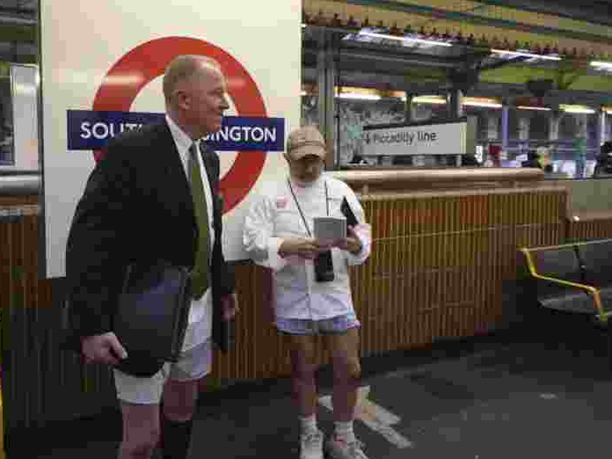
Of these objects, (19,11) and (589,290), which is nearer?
(589,290)

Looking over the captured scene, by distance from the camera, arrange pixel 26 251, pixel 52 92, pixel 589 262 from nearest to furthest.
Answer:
pixel 52 92 < pixel 26 251 < pixel 589 262

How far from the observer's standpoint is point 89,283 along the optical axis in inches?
54.6

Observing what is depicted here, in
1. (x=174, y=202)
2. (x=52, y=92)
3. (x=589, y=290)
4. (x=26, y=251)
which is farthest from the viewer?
(x=589, y=290)

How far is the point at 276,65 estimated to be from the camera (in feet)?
7.96

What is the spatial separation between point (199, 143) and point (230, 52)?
710mm

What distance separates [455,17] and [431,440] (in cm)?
531

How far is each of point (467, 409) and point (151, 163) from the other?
2.28m

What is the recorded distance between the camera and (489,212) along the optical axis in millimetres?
3810

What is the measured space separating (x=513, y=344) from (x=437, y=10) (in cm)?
395

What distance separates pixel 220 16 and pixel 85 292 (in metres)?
1.41

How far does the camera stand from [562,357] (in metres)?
3.71

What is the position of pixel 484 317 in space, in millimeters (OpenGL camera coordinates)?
(1318, -650, -3913)

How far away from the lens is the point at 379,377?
335 centimetres

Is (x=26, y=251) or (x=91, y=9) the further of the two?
(x=26, y=251)

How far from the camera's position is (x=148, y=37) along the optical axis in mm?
2084

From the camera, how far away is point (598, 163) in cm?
830

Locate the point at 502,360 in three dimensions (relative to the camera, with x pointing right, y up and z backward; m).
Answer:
(1.34, -0.90, -3.64)

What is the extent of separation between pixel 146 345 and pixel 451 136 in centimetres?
379

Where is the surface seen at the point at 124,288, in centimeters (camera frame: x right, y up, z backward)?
(-52, -17, -147)

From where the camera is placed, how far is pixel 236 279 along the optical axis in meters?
2.85

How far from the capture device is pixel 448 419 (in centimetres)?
280
